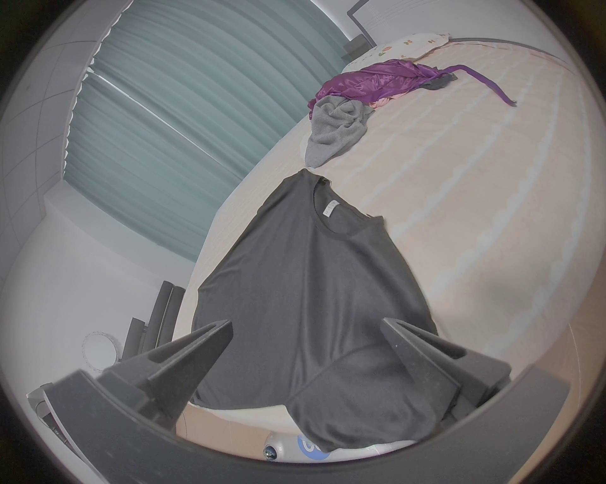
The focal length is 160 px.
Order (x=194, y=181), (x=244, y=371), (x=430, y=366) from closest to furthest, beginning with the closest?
(x=430, y=366)
(x=244, y=371)
(x=194, y=181)

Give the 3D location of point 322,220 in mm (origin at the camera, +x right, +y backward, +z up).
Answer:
(34, -277, 37)

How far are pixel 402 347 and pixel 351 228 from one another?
6.94 inches

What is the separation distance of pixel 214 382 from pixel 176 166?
76.23 inches

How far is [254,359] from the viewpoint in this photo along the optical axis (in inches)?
8.59

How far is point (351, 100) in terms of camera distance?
34.5 centimetres

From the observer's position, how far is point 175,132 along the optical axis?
3.701 ft

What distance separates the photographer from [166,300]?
5.508 ft

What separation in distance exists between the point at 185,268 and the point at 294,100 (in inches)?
106.83

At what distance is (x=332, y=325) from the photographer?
170 mm

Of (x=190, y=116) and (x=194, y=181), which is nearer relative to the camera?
(x=190, y=116)

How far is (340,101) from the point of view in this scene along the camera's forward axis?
1.101 ft

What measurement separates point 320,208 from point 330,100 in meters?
0.309

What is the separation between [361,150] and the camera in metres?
0.304

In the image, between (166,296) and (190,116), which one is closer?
(190,116)

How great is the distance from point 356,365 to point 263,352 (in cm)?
15.1

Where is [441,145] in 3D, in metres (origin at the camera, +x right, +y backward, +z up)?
(0.206, -0.175, 0.144)

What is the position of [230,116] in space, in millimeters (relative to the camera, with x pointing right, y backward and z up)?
(-650, -1176, 1133)

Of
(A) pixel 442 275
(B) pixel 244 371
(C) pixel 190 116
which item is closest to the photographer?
(A) pixel 442 275

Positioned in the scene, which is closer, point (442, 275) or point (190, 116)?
point (442, 275)

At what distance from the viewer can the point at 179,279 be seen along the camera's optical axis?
211.0 centimetres

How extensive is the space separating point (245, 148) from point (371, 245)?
1643mm

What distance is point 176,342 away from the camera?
0.177ft
